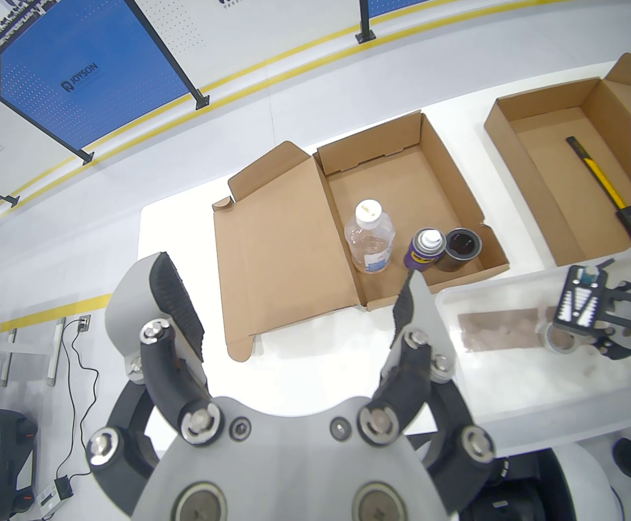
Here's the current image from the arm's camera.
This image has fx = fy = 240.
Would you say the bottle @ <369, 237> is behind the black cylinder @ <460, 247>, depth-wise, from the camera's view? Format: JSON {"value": false}
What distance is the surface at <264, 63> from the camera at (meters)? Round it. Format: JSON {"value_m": 1.99}
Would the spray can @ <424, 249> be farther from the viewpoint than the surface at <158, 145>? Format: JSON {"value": false}
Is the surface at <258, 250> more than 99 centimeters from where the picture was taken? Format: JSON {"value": false}
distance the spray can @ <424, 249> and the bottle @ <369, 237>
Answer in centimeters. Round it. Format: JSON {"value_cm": 9}
